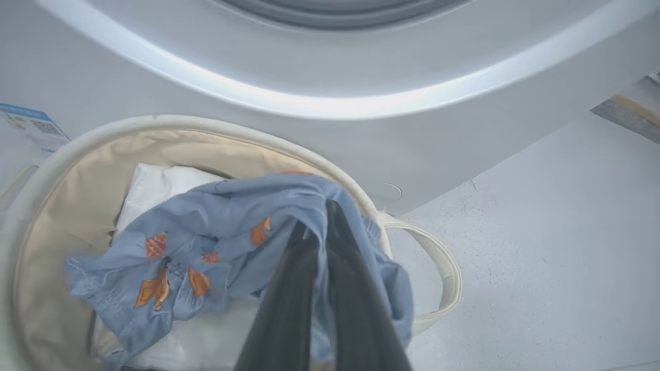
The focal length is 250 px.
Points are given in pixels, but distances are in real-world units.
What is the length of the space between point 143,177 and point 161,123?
0.278 feet

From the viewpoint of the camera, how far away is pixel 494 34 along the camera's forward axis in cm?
19.2

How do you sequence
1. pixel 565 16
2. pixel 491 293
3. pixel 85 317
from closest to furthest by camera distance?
pixel 565 16 → pixel 85 317 → pixel 491 293

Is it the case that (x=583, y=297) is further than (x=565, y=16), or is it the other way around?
(x=583, y=297)

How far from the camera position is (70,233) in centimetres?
23.6

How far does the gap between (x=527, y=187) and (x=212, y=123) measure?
0.85 m

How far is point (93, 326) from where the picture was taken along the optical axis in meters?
0.24

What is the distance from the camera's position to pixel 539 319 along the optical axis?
0.55m

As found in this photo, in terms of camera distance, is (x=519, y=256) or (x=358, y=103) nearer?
(x=358, y=103)

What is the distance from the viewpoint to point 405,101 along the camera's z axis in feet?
0.82

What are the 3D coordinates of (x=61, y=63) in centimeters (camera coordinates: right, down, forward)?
(-22.7, -10.0, 20.3)

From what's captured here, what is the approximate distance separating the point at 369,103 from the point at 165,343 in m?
0.32

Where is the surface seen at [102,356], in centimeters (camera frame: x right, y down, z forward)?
(-22.2, 17.6, 23.6)

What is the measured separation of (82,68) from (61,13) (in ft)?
0.15

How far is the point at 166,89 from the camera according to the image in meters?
0.24

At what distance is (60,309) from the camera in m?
0.21

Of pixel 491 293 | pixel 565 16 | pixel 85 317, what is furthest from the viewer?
pixel 491 293

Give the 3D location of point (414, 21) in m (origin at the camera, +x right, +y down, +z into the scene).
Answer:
(0.066, -0.119, 0.186)

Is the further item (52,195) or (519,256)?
(519,256)

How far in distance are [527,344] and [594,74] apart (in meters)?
0.58

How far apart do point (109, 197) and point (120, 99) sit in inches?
4.39

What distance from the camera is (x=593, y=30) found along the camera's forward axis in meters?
0.17

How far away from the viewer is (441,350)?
1.509 ft
